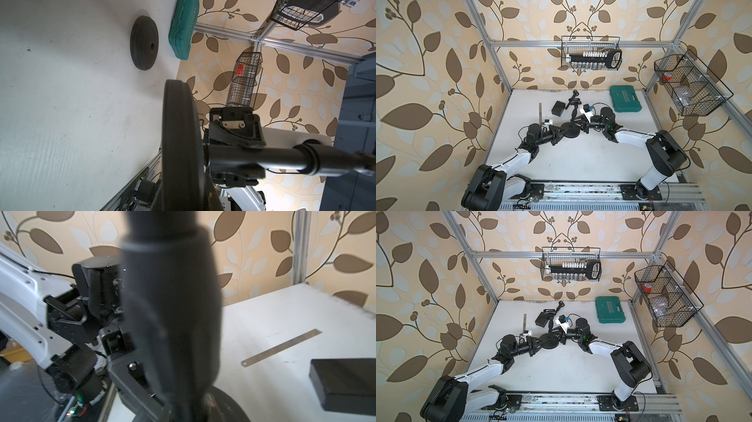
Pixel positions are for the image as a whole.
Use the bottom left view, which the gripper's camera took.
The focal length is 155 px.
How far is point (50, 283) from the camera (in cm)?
25.3
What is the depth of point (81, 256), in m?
0.57
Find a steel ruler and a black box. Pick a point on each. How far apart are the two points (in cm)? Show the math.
Steel ruler: pixel (281, 346), depth ≈ 39.3 cm
Black box: pixel (358, 384), depth ≈ 23.7 cm
Offset across the image ≈ 3.7 cm
Depth offset = 39.3 − 23.7 = 15.6 cm
Distance = √(offset across the image² + depth offset²) = √(3.7² + 15.6²) = 16.0 cm
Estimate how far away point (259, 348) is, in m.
0.41
